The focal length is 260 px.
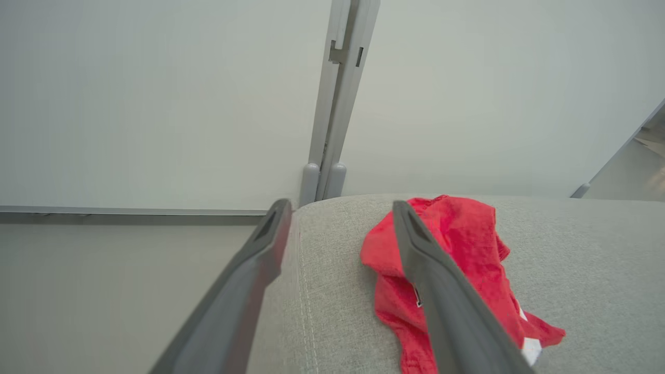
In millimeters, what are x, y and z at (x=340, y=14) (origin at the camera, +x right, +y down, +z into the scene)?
(14, -302, 442)

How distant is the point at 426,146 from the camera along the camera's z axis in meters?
0.648

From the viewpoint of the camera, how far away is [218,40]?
0.429m

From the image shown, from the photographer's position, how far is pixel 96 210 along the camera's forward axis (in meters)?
0.585

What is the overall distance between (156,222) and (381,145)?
0.626m

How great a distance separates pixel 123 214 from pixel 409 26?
29.81 inches

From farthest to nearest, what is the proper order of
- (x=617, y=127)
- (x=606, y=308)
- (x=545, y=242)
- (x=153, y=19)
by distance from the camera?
(x=617, y=127) > (x=153, y=19) > (x=545, y=242) > (x=606, y=308)

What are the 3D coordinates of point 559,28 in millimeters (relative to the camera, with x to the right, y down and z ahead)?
(477, -330, 508)

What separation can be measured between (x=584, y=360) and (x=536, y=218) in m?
0.225

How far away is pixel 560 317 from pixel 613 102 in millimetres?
763

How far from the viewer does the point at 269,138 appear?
0.558m

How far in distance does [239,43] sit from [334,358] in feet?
1.580

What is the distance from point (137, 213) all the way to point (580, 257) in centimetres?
85.3

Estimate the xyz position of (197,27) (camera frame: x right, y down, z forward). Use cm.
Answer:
(-22.2, -26.1, 41.1)

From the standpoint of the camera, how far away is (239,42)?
436 millimetres

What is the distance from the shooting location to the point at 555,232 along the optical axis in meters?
0.365

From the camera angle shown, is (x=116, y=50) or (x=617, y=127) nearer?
(x=116, y=50)

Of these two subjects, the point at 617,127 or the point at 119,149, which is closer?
the point at 119,149

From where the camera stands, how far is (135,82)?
441mm

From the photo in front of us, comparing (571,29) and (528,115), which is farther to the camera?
(528,115)

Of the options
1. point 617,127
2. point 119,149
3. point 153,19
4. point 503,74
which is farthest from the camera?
point 617,127

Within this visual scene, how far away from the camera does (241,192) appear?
632 millimetres

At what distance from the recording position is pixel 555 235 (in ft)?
1.183
